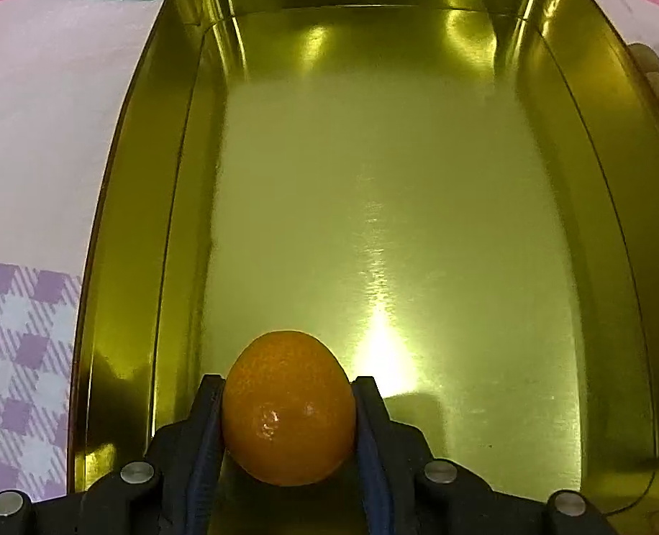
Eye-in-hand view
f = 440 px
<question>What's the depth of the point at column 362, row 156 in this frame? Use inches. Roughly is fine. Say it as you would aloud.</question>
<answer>six inches</answer>
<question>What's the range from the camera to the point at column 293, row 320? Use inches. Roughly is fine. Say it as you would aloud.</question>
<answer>six inches</answer>
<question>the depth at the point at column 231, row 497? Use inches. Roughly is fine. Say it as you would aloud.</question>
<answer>five inches</answer>
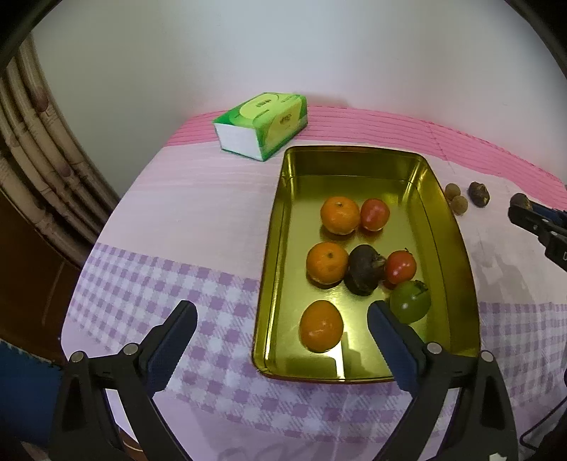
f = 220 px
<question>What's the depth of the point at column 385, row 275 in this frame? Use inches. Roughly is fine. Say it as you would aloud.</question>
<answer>seven inches</answer>
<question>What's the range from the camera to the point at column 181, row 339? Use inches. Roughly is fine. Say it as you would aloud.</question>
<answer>three inches</answer>
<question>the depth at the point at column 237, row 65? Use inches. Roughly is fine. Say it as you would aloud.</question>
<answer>fourteen inches</answer>
